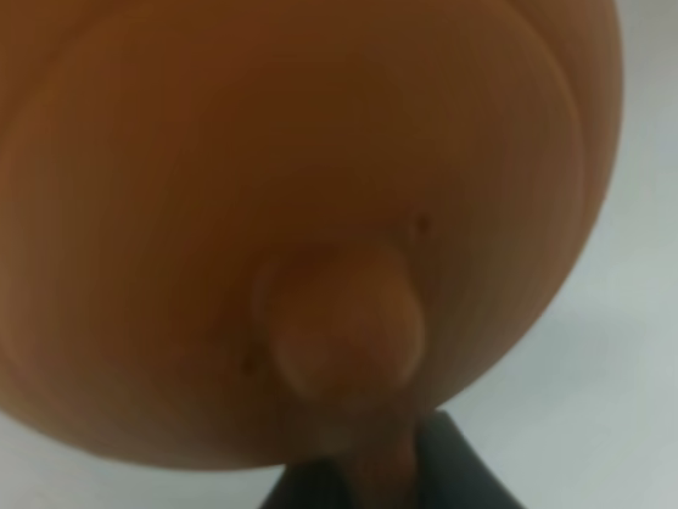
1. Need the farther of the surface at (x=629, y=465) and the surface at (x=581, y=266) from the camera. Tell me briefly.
It's the surface at (x=629, y=465).
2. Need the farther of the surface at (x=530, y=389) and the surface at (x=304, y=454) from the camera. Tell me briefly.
It's the surface at (x=530, y=389).
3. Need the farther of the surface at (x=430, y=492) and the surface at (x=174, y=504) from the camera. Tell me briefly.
It's the surface at (x=174, y=504).
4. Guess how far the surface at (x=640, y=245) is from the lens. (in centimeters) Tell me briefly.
Close to 17.6 centimeters.
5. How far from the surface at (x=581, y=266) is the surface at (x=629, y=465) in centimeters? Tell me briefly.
Roughly 8.9 centimeters in a straight line.
